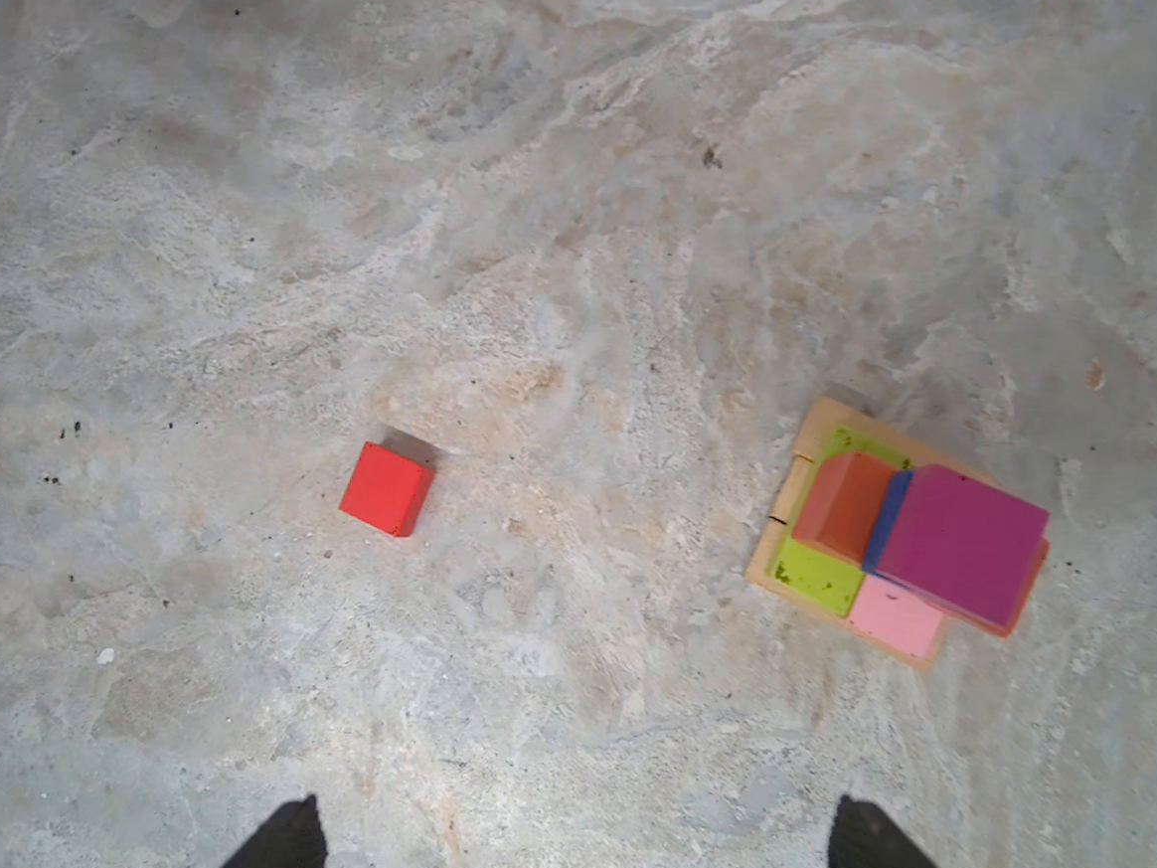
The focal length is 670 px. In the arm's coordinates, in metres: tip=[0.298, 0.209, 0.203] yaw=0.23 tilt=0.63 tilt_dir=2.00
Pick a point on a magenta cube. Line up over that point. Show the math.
Magenta cube: pixel (966, 546)
Where the gripper would land: (632, 657)
Gap right in the picture ≈ 0.091 m
Gap up in the picture ≈ 0.039 m
Picture right, in the arm's axes = (cos(yaw), sin(yaw)) = (cos(0.23), sin(0.23)) = (0.974, 0.228)
Picture up, in the arm's axes = (-sin(yaw), cos(yaw)) = (-0.228, 0.974)
Move = gap right × picture right + gap up × picture up = 0.091 × (0.974, 0.228) + 0.039 × (-0.228, 0.974) = (0.080, 0.059) m
New position = tip + move = (0.298, 0.209) + (0.080, 0.059) = (0.378, 0.268) m
Length of the move = √(0.080² + 0.059²) = 0.099 m
Lined up already (within 0.02 m)? 0.099 ≥ 0.02, so no
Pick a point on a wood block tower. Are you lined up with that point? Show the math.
Wood block tower: pixel (892, 541)
Where the gripper would land: (632, 657)
Gap right in the picture ≈ 0.076 m
Gap up in the picture ≈ 0.041 m
Picture right, in the arm's axes = (cos(yaw), sin(yaw)) = (cos(0.23), sin(0.23)) = (0.974, 0.228)
Picture up, in the arm's axes = (-sin(yaw), cos(yaw)) = (-0.228, 0.974)
Move = gap right × picture right + gap up × picture up = 0.076 × (0.974, 0.228) + 0.041 × (-0.228, 0.974) = (0.065, 0.057) m
New position = tip + move = (0.298, 0.209) + (0.065, 0.057) = (0.363, 0.266) m
Length of the move = √(0.065² + 0.057²) = 0.086 m
Lined up (within 0.02 m)? 0.086 ≥ 0.02, so no
